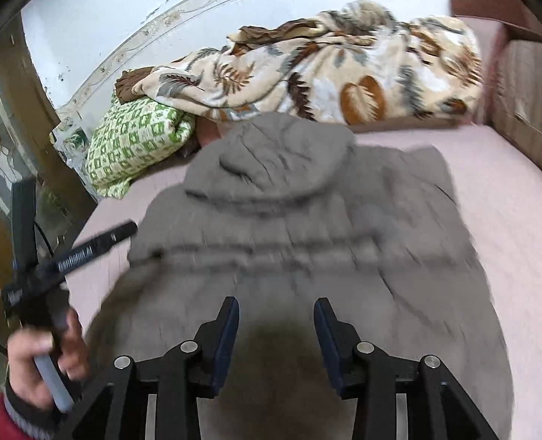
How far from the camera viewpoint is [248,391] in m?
0.154

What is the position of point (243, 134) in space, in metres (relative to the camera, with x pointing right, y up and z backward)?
(-0.043, 0.137, -0.350)

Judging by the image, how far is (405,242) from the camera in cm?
19.9

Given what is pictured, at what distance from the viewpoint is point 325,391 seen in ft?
0.451

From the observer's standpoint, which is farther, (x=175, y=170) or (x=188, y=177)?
(x=175, y=170)

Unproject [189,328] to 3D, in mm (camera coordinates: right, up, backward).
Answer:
(-90, -117, -220)

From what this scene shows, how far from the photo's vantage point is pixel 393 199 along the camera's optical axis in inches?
9.22

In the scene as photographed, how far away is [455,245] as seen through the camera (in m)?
0.179

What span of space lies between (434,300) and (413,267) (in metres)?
0.042

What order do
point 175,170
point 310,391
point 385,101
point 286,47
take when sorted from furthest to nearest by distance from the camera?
point 175,170, point 286,47, point 385,101, point 310,391

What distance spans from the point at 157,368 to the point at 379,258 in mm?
207

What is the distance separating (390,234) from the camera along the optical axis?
21.1 cm

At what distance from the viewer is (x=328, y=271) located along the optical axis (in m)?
0.226

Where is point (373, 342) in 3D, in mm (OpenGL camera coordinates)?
(85, -98, -156)

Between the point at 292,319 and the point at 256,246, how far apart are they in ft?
0.304

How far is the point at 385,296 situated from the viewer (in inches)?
7.20

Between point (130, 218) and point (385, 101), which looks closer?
point (385, 101)

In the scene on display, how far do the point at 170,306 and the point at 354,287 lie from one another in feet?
0.693

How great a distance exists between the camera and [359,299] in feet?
0.623

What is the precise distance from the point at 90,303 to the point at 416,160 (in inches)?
24.56

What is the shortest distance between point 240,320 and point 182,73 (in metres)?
0.663

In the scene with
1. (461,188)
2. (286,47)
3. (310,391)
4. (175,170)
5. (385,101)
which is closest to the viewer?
(310,391)

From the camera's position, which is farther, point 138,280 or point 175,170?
point 175,170
